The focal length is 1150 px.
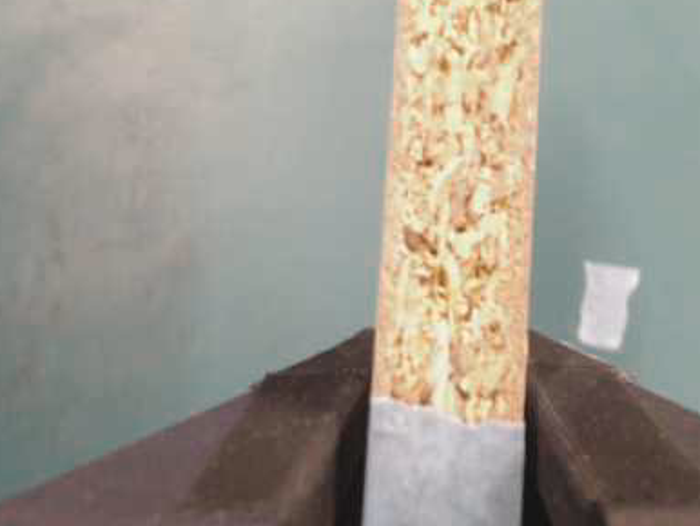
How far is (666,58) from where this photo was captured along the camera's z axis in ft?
0.879

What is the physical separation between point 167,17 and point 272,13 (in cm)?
2.2

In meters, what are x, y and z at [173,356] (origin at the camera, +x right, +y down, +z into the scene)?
(-0.033, 0.018, 0.220)

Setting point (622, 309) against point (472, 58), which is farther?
point (622, 309)

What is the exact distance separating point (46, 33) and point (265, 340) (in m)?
0.081

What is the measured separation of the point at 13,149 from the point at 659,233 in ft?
0.446

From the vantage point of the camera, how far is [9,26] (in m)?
0.244

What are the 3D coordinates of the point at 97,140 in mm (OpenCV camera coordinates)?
(-51, -25, 236)

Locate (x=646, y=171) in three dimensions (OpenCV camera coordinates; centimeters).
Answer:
(6.6, -2.0, 25.6)

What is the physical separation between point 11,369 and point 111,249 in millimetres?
30

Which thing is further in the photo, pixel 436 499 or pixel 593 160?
pixel 593 160

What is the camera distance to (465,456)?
114 millimetres

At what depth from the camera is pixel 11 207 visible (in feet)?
0.747

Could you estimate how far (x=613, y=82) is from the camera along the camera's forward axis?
265mm

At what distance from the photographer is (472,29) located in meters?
0.122

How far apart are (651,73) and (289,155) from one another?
0.090 meters

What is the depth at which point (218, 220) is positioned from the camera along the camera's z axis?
0.231 metres

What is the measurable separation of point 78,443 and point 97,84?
76 millimetres

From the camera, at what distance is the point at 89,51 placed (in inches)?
9.62

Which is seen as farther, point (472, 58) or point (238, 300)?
point (238, 300)

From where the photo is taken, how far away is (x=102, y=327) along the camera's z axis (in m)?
0.221
